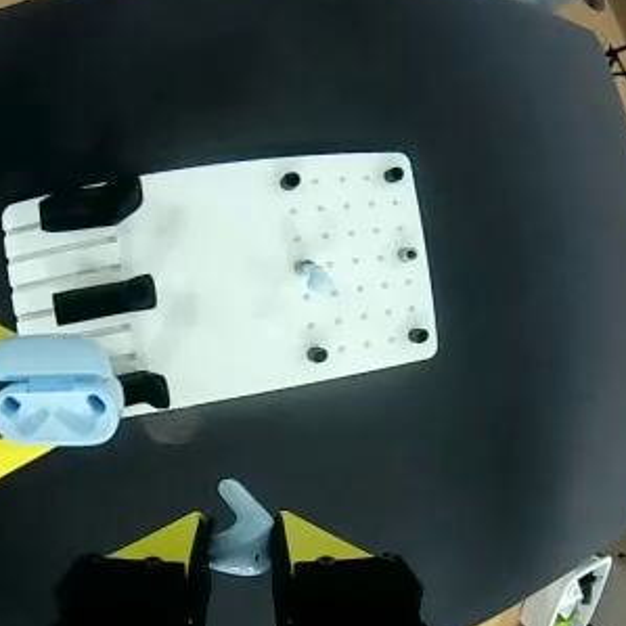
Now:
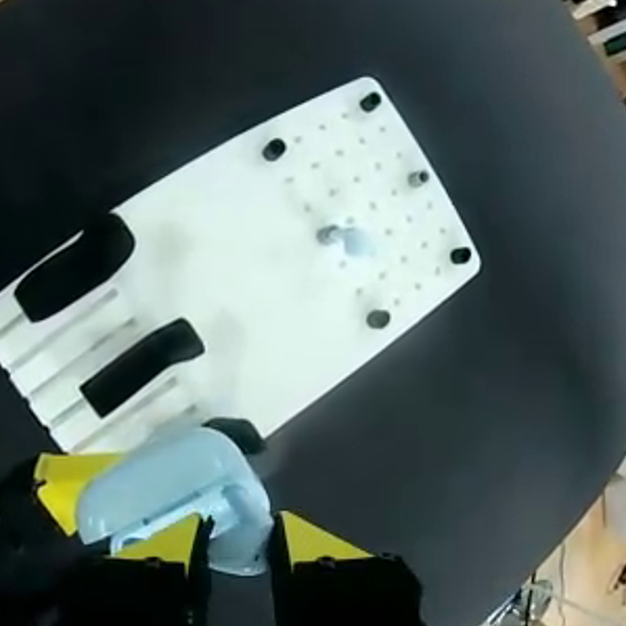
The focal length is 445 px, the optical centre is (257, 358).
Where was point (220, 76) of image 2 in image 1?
[278, 105]
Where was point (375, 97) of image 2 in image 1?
[398, 172]
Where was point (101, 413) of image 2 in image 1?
[59, 322]
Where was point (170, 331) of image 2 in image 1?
[137, 282]
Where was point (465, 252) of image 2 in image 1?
[424, 334]
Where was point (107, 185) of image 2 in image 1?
[146, 154]
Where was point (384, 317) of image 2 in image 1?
[322, 355]
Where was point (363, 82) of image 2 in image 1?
[396, 156]
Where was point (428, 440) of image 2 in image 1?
[322, 483]
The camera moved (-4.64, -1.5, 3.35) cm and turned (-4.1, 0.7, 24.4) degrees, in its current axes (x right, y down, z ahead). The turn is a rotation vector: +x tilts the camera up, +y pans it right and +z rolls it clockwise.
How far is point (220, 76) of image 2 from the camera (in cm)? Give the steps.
In image 1: (278, 105)
Lens distortion: too large to triangulate
Estimated depth ≈ 23.7 cm
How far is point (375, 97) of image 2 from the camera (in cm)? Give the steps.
In image 1: (398, 172)
Lens distortion: too large to triangulate
Estimated depth ≈ 24.9 cm
